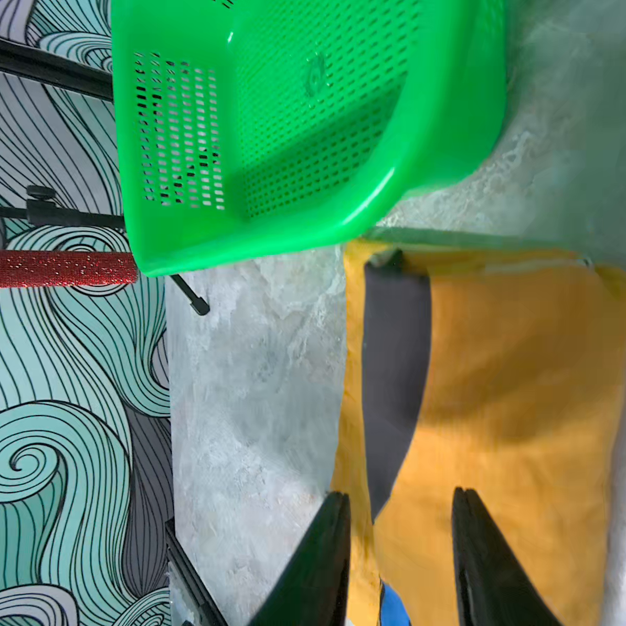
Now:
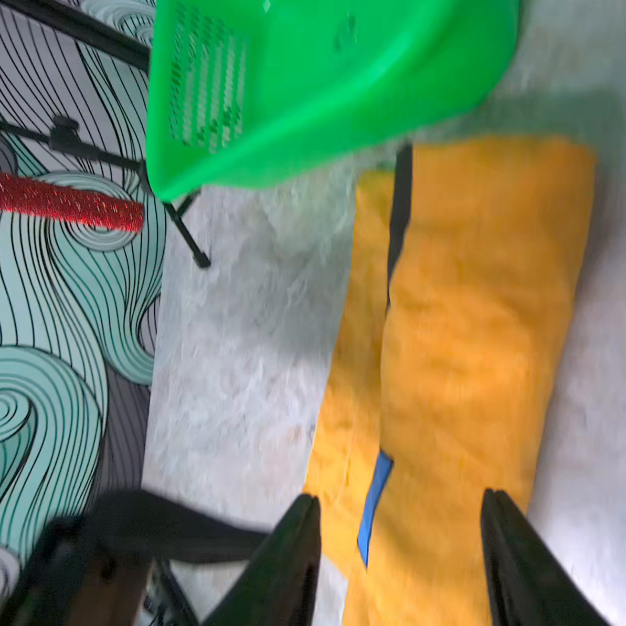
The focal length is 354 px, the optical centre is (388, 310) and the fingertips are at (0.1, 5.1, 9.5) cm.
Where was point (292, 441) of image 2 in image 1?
[308, 502]
